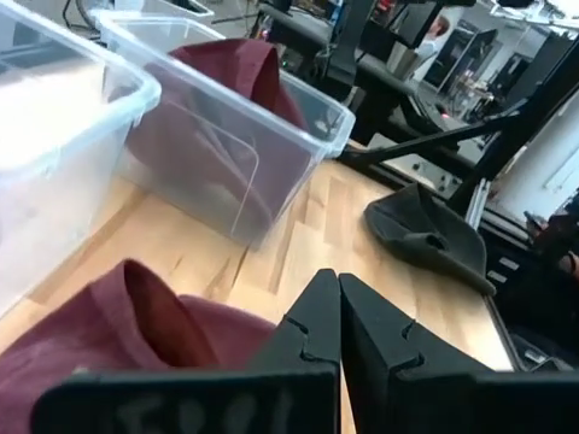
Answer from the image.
With the camera's rightward direction counted as positive, is the sideways correction the gripper needs to line up with the maroon hat seen at <191, 150> positive or negative?
negative

Sweeping your eyes across from the left edge, would the maroon hat seen at <191, 150> be seen before or after the midpoint?
before

Trimming one side off the image so that the part of the cloth seen at <127, 327> is cut out, which side goes, the left or right?
left

If this image were split down the middle into two tiles, which tile would hold the part of the cloth seen at <127, 327>, left or right?
left

